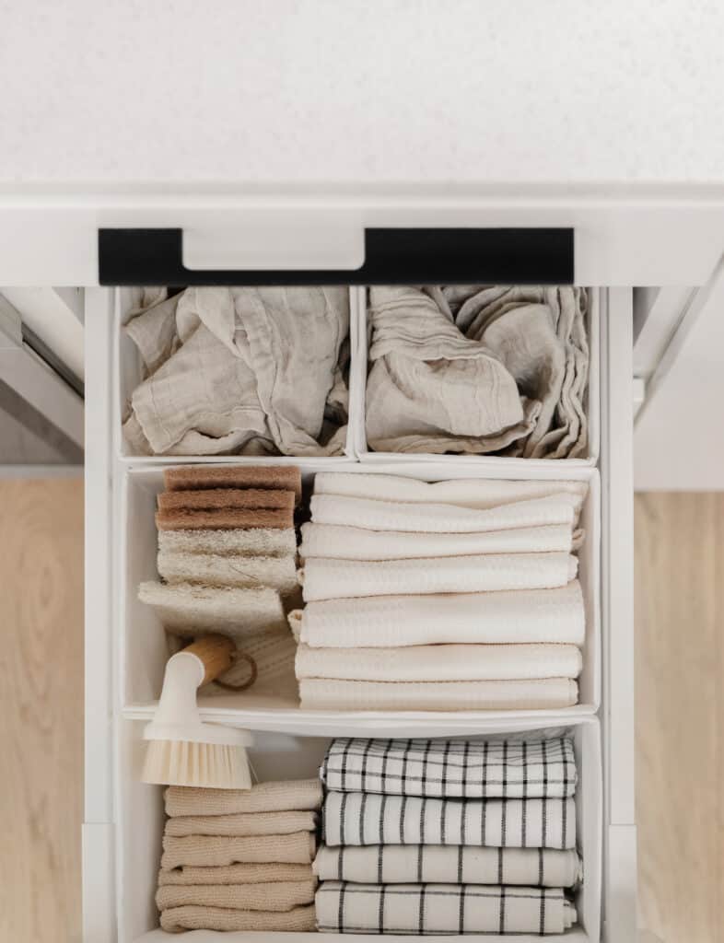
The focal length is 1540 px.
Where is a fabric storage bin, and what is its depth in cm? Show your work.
Position in the image: (274, 708)
Edges: (119, 611), (598, 573)
Size in pixels = √((598 - 119)² + (611 - 573)²) = 481 px
Real size ≈ 28.0 cm
Depth = focal length × real size / size in pixels = 1540 × 28.0 / 481 = 89.6 cm
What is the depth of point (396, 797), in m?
0.919
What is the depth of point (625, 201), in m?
0.658
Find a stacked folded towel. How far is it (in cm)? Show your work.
Position in the image: (439, 594)
Edges: (289, 617), (580, 591)
Size in pixels = √((580 - 289)² + (617 - 591)²) = 292 px
Real size ≈ 16.9 cm
Depth = focal length × real size / size in pixels = 1540 × 16.9 / 292 = 89.1 cm
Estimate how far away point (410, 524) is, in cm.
89.4
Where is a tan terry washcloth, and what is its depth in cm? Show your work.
Position in the image: (244, 797)
Edges: (167, 803), (321, 794)
Size in pixels = √((321 - 167)² + (803 - 794)²) = 154 px
Real size ≈ 9.3 cm
Depth = focal length × real size / size in pixels = 1540 × 9.3 / 154 = 93.0 cm
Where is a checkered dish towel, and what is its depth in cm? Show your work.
Position in the image: (440, 909)
Edges: (316, 905), (574, 911)
Size in pixels = √((574 - 316)² + (911 - 905)²) = 258 px
Real size ≈ 15.0 cm
Depth = focal length × real size / size in pixels = 1540 × 15.0 / 258 = 89.5 cm
